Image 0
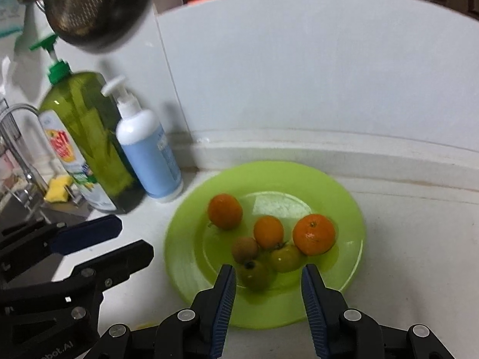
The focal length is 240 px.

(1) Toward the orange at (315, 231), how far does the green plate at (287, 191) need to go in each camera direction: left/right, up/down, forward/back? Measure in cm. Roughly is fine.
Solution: right by 2 centimeters / down by 4 centimeters / back by 8 centimeters
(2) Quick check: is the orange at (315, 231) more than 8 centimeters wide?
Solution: no
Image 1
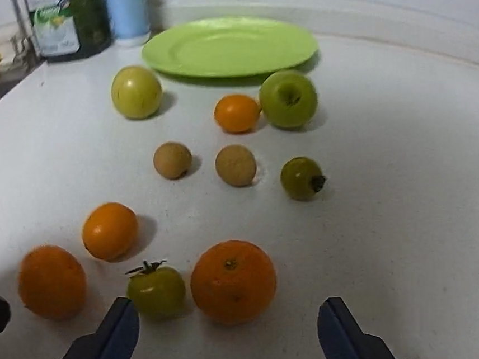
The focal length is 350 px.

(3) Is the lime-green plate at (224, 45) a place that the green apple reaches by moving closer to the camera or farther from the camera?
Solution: farther
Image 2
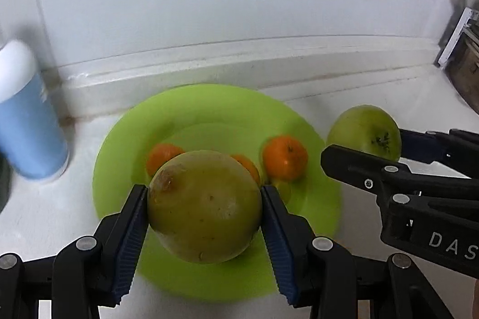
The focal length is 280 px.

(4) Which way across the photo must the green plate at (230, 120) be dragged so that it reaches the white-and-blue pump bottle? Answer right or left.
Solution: left
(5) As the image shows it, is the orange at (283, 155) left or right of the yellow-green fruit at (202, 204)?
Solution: right
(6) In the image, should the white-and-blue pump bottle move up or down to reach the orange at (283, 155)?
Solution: down
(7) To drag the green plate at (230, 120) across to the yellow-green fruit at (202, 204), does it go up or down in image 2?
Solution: down
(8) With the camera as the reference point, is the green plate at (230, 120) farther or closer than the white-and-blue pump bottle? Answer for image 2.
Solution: farther
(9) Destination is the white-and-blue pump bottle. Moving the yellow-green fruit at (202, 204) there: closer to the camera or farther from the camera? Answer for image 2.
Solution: farther
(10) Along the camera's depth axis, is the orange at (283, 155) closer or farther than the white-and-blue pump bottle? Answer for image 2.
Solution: farther
